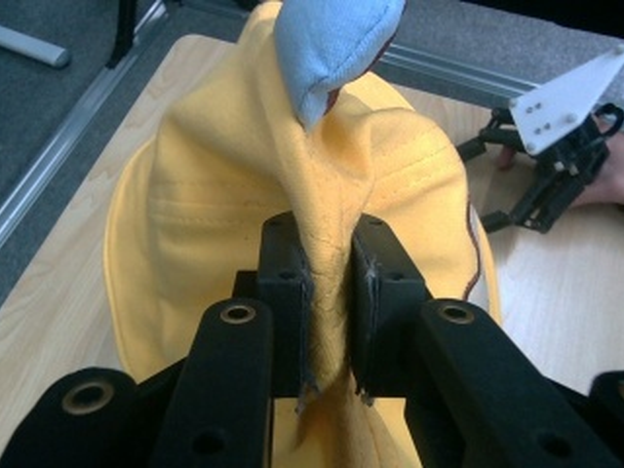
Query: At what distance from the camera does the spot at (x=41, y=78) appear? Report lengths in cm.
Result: 128.0
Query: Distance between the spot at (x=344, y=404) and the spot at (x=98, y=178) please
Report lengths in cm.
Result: 47.5
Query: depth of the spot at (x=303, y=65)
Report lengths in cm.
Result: 8.5
